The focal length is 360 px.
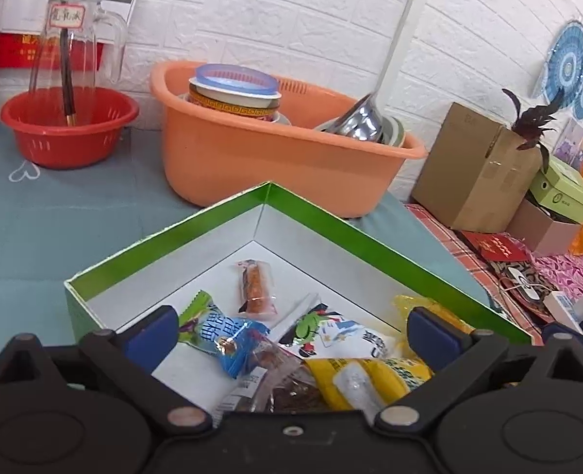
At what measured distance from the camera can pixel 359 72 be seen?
0.591 m

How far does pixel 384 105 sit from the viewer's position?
2.127ft

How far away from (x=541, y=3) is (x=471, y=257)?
683 millimetres

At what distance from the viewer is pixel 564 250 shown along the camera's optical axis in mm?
867

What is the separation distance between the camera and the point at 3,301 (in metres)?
0.203

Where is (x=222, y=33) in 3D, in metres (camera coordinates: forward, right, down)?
(0.470, -0.104, -0.300)

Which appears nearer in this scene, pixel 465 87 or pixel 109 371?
pixel 109 371

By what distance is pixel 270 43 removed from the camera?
50.5cm

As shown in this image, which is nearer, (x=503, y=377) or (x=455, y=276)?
(x=503, y=377)

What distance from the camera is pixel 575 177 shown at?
795 millimetres

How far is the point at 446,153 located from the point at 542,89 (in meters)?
0.441

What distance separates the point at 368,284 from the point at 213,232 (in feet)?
0.457

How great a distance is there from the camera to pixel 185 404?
2.60 inches

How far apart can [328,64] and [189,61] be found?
23.9cm

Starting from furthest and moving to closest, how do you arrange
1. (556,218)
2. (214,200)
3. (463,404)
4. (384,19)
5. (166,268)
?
1. (556,218)
2. (384,19)
3. (214,200)
4. (166,268)
5. (463,404)

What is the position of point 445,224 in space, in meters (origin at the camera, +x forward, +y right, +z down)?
(0.735, 0.334, -0.026)

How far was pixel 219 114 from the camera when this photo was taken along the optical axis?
29.0 cm

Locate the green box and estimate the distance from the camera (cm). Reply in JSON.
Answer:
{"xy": [170, 233], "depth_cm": 22.9}

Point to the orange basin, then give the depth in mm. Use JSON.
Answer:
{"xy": [285, 155], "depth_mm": 339}
